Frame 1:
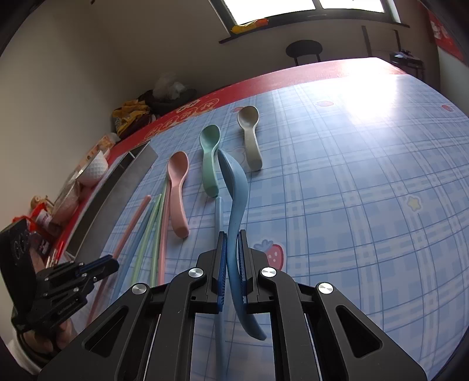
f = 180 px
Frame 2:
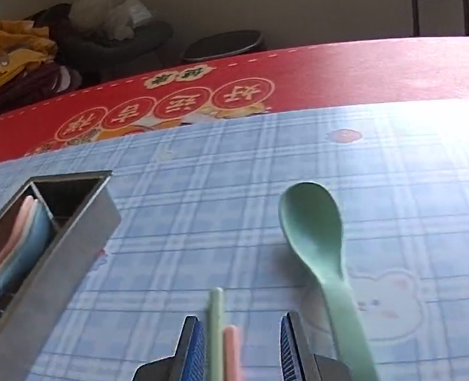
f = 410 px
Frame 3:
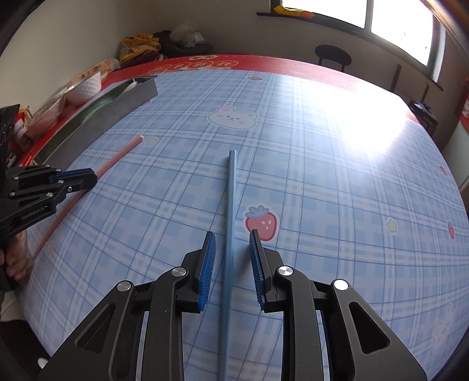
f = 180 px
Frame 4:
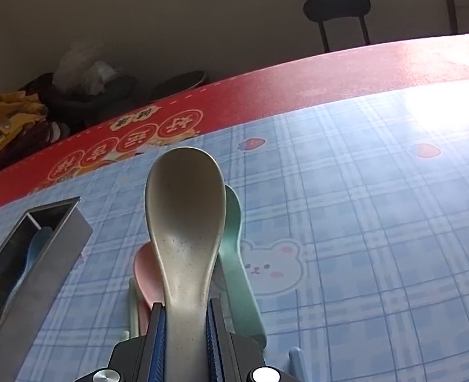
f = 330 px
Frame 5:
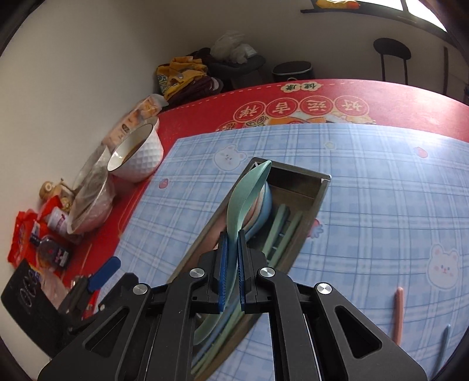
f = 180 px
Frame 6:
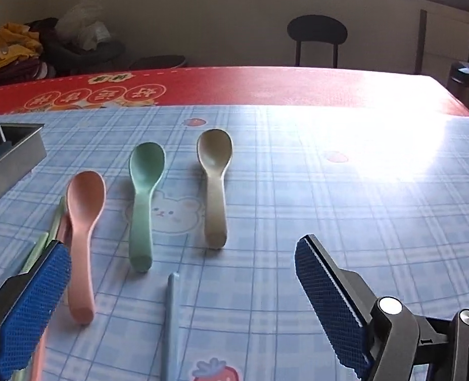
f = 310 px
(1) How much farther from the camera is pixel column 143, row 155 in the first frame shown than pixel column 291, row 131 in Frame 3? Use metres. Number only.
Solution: 0.122
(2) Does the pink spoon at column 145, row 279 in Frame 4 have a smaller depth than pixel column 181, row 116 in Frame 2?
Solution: Yes
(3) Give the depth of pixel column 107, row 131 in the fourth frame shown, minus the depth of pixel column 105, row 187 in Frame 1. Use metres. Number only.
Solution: 0.262
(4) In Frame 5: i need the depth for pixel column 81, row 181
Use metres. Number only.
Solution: 0.469
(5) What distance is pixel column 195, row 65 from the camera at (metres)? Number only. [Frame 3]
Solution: 0.413
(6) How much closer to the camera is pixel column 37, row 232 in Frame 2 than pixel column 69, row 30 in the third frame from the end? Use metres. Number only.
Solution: 0.839
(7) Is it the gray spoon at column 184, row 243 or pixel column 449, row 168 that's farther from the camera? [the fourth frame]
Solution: pixel column 449, row 168
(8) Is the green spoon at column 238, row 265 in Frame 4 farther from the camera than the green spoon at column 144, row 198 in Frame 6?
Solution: No
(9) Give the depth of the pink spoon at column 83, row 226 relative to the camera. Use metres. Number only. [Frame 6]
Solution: 0.219
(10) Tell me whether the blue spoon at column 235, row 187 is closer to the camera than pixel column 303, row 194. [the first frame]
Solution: Yes
